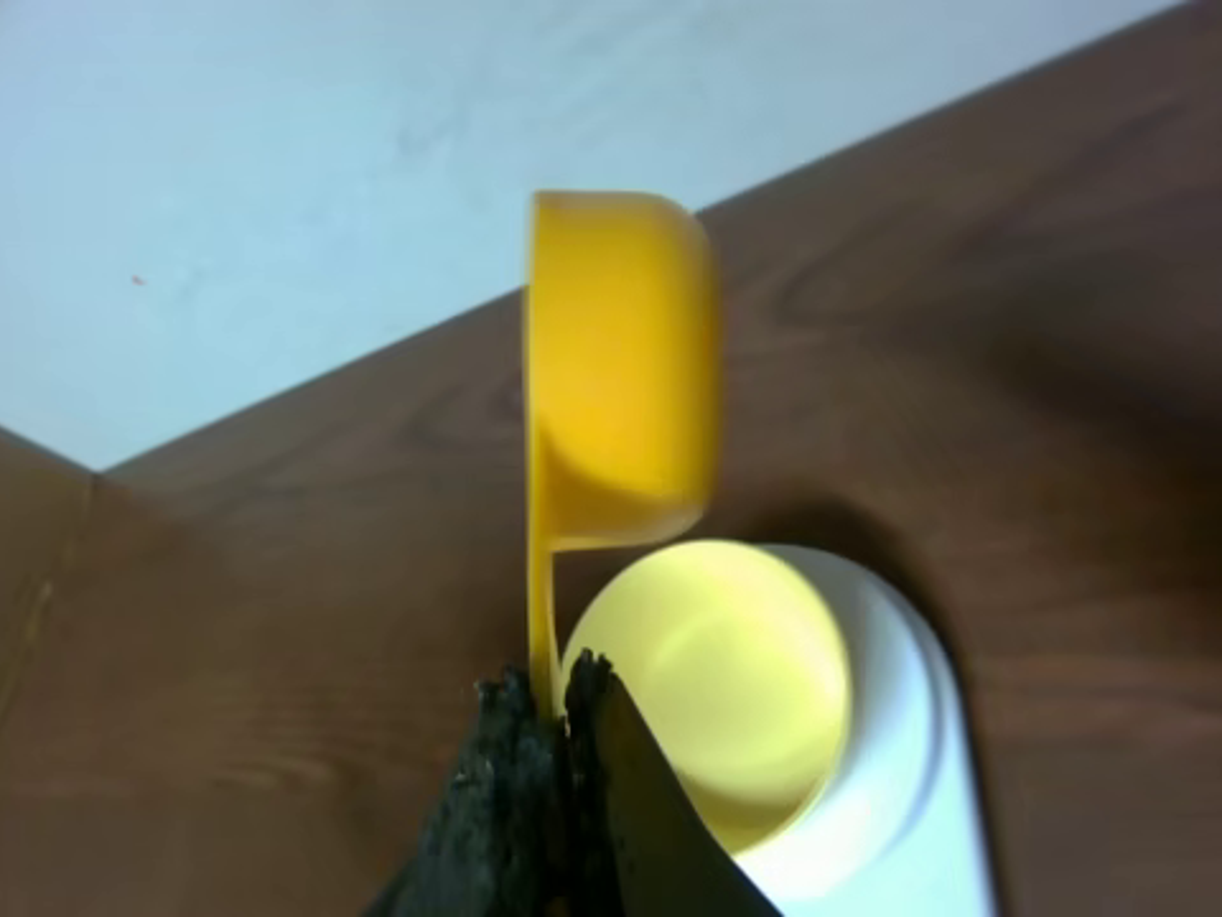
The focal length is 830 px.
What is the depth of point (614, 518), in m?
0.108
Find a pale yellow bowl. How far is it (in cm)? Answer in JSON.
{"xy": [711, 627], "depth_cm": 35.4}
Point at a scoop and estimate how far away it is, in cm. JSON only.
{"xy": [622, 306], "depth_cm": 10.6}
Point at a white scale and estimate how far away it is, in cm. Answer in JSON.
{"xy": [882, 854], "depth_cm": 29.7}
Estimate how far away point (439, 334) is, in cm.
65.9
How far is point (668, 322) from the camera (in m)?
0.107
